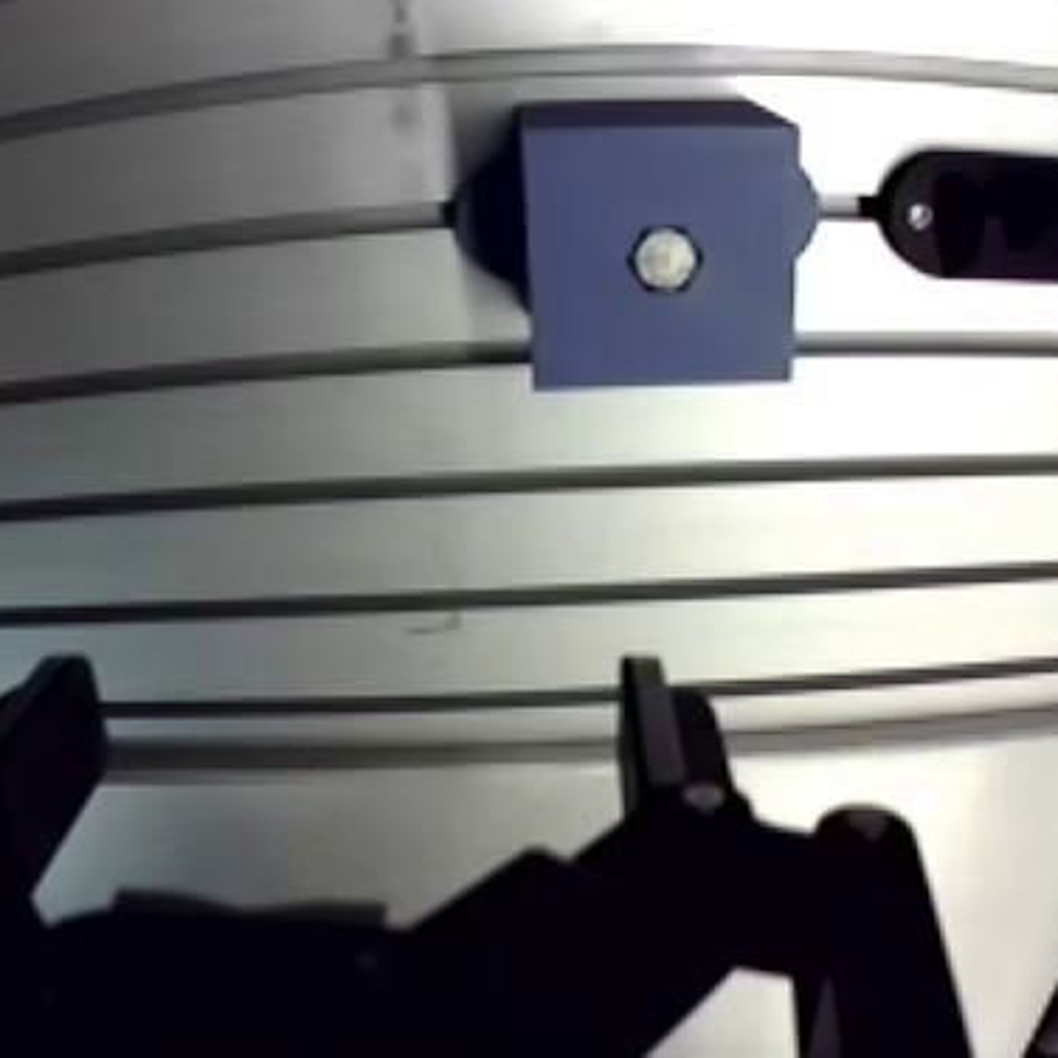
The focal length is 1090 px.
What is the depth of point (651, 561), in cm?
41.2
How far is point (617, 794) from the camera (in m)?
0.463
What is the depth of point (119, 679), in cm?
43.5
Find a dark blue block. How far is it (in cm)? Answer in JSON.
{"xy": [640, 167], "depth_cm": 27.0}
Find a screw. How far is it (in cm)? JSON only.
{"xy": [665, 260], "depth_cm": 28.2}
